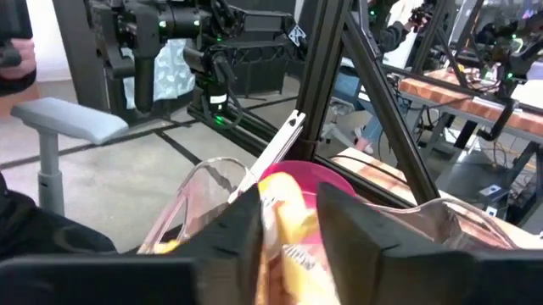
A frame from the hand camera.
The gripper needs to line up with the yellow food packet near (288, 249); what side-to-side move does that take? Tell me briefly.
It comes to 0.4 centimeters left.
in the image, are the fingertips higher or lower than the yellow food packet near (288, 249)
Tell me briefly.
In the image, the fingertips appear higher than the yellow food packet near (288, 249).
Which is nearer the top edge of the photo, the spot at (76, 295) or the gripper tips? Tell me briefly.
The gripper tips are closer to the top edge than the spot at (76, 295).
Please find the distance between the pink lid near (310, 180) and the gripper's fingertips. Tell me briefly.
About 28.2 centimeters straight-line.
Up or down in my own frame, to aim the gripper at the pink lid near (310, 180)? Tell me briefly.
It's down in the gripper's frame.
